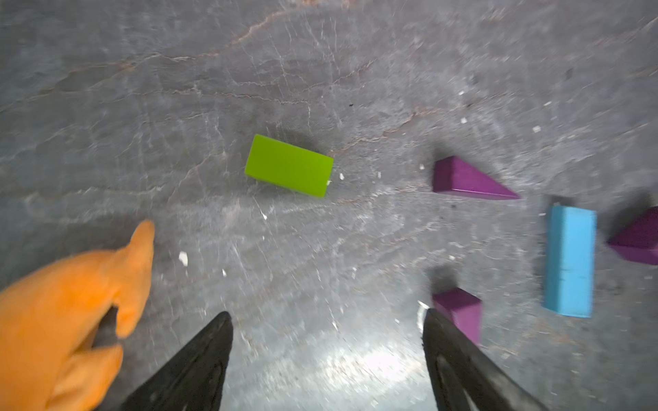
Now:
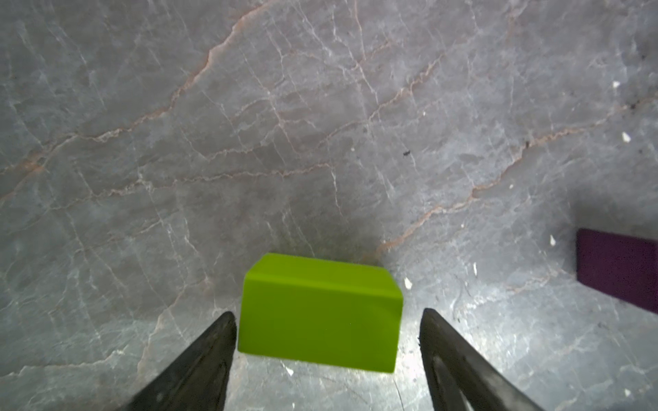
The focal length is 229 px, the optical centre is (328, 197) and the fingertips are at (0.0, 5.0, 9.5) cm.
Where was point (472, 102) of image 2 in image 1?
[389, 85]
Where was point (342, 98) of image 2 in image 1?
[320, 68]
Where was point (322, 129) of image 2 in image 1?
[307, 82]
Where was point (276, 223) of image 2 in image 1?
[271, 128]
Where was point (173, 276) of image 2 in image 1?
[203, 148]
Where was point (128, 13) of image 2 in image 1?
out of view
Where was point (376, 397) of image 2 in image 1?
[312, 240]
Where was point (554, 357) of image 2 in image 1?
[415, 231]
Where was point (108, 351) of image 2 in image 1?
[150, 186]
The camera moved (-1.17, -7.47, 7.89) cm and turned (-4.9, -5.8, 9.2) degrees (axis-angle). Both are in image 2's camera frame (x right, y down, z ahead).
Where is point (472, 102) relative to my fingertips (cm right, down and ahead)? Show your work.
In image 1: (389, 85)
Lens distortion: small
With the camera's turn undone = (389, 85) rotated by (4.9, 5.8, -9.2) degrees = (396, 45)
Disparity in x = 396 - 472 = -76 px
Pixels from centre = 396 - 328 = 68 px
Depth = (focal length * move right - pixels from centre * move ahead) / disparity = (229 * (-1.17) - 68 * 7.89) / (-76) = (-267.93 - 536.52) / (-76) = -804.45 / (-76) = 10.6 cm
Right of the camera: about 6.7 cm
Down from the camera: about -4.1 cm
From the fingertips = (right, down, depth) - fingertips = (6.7, -4.1, 10.6) - (0.0, 5.0, 9.5) = (6.7, -9.1, 1.1) cm
Between the fingers? no
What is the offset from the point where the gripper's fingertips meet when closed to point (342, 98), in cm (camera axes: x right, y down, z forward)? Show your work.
In image 1: (320, 68)
Lens distortion: small, but non-square pixels can throw off triangulation
Estimated depth: about 10.9 cm
Right of the camera: about 0.7 cm
Down from the camera: about -4.4 cm
From the fingertips = (right, down, depth) - fingertips = (0.7, -4.4, 10.9) - (0.0, 5.0, 9.5) = (0.7, -9.4, 1.4) cm
Between the fingers? no
